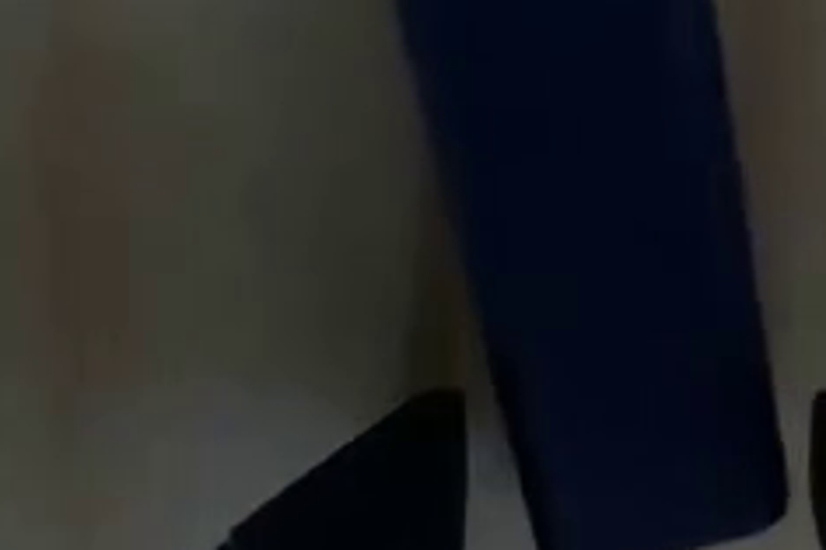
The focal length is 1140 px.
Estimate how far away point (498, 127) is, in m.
0.092
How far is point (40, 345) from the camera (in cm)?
10.6
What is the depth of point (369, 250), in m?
0.107
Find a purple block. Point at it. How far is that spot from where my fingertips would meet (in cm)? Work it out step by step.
Where the fingertips would meet: pixel (642, 431), depth ≈ 10.9 cm
Purple block: pixel (575, 92), depth ≈ 9.1 cm
Forward = object depth − fingertip depth = 9.1 − 10.9 = -1.8 cm
Right of the fingertips ≈ -0.7 cm
Down from the fingertips ≈ -3.0 cm
Total distance = √(forward² + right² + down²) = √((-1.8)² + (-0.7)² + (-3.0)²) = 3.6 cm
